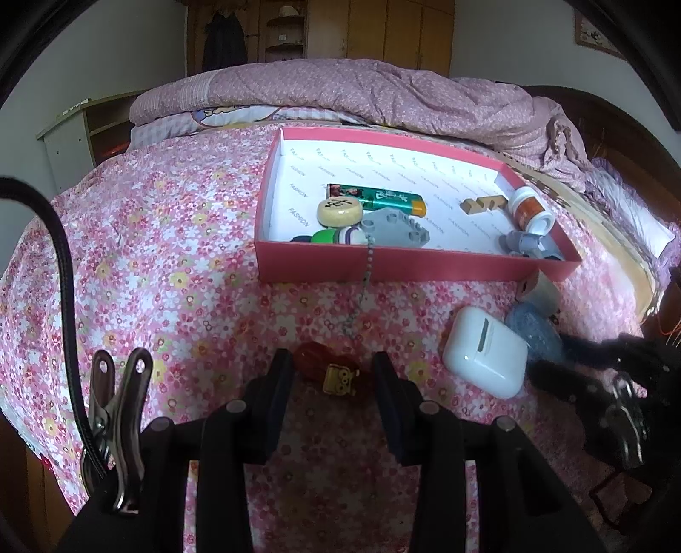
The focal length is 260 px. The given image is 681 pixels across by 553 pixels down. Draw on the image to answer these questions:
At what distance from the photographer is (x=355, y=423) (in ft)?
0.35

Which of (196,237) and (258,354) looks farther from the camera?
(196,237)

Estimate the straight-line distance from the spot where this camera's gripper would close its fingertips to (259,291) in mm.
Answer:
54

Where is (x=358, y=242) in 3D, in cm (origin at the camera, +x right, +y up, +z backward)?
(1.5, 2.5, -13.1)

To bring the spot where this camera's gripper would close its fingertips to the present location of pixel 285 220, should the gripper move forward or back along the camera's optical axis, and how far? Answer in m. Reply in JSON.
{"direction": "forward", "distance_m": 0.047}

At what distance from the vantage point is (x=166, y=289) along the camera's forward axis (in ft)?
0.45

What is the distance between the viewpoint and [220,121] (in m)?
0.57

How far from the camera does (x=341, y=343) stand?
131 millimetres

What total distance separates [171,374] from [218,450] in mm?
71

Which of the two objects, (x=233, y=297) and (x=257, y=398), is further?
(x=233, y=297)

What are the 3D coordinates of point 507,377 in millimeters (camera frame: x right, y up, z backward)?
(94, -45, -109)

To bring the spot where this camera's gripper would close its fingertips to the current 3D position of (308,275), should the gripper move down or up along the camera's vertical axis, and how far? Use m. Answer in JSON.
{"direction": "up", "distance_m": 0.043}

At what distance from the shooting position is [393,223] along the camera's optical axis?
17.8cm

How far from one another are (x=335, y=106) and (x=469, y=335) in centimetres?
71.7

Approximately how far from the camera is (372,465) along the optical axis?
96 millimetres

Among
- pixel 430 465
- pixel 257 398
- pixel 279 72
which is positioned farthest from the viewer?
pixel 279 72

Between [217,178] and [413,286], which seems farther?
[217,178]

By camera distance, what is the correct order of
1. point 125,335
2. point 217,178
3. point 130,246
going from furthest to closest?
point 217,178 > point 130,246 > point 125,335

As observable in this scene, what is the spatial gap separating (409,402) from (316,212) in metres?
0.15

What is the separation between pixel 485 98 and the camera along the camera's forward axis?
0.51 meters

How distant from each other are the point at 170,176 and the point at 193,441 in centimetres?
25.6

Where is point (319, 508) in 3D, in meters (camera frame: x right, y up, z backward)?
(-0.004, -0.093, -0.083)

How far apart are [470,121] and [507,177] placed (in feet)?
1.51

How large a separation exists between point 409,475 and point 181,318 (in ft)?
0.46

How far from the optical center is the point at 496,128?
51.6 cm

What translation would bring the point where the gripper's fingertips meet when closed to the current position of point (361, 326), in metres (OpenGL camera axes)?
(0.017, 0.016, -0.006)

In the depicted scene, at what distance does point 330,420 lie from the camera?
0.11 m
